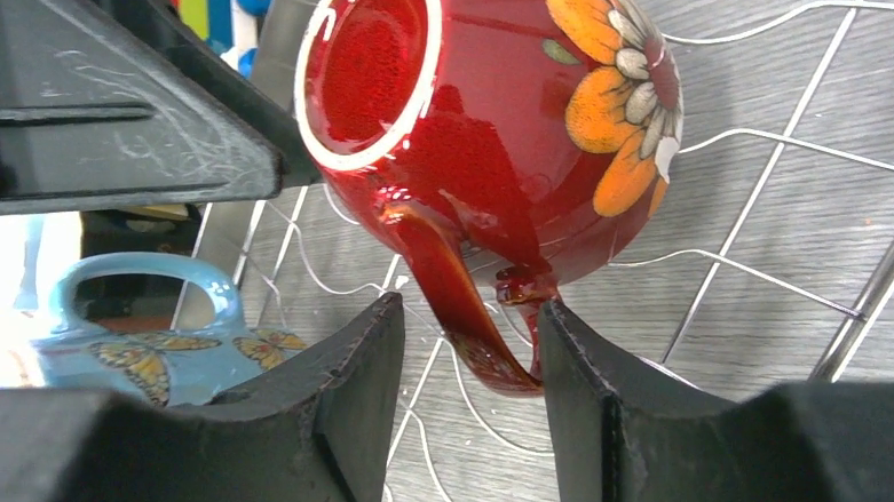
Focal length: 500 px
With the red mug at x=490, y=105 as the reference, is the blue mug at x=176, y=366 to its left or right in the image?
left
The handle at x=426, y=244 is where the blue mug at x=176, y=366 has to end up. Which way does it move, left or right?
right
In the image, should the blue mug at x=176, y=366 move up or down to reach the handle?
up
To head to the blue mug at x=176, y=366, should the red mug at x=490, y=105 move down or up in the image?
down
Which way does the red mug at x=490, y=105 need to move relative to the camera to reach the blue mug at x=176, y=366, farther or closer?
farther
From where the camera sits, is the blue mug at x=176, y=366 closer or farther than the handle?
farther
